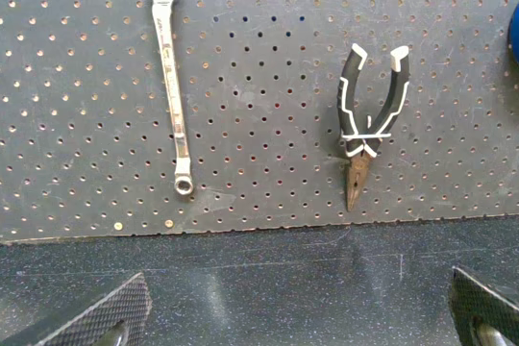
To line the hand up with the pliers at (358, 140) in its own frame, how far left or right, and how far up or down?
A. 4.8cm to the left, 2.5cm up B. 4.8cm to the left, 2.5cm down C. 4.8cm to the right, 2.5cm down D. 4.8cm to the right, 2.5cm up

C

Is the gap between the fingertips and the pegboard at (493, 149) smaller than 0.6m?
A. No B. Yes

B

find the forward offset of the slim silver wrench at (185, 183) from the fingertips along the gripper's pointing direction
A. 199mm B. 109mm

A

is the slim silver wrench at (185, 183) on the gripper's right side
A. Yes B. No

B

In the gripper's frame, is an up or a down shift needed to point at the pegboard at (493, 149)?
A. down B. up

A

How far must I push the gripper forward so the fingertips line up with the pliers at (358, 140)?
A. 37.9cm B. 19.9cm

B

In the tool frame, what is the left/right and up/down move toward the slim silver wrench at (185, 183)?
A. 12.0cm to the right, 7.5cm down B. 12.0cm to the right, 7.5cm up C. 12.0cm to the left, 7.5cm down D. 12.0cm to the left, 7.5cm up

C

